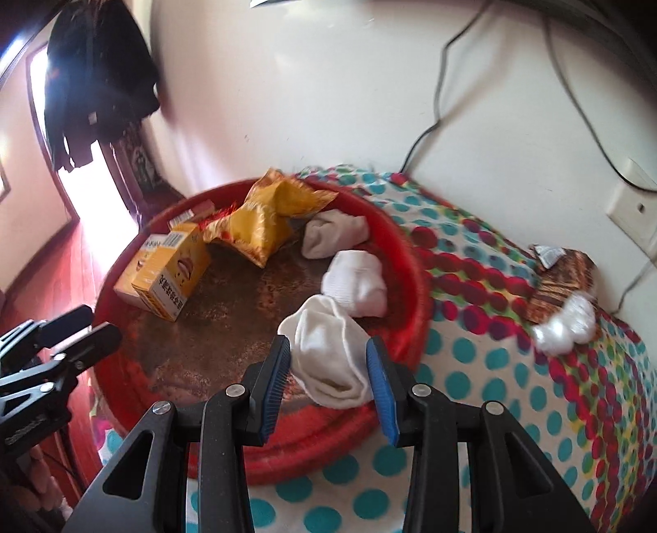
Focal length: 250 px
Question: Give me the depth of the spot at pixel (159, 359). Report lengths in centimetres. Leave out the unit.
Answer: 18.3

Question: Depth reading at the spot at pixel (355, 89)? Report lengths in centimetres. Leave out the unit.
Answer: 30.7

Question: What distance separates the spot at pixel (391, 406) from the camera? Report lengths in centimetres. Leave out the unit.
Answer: 7.1

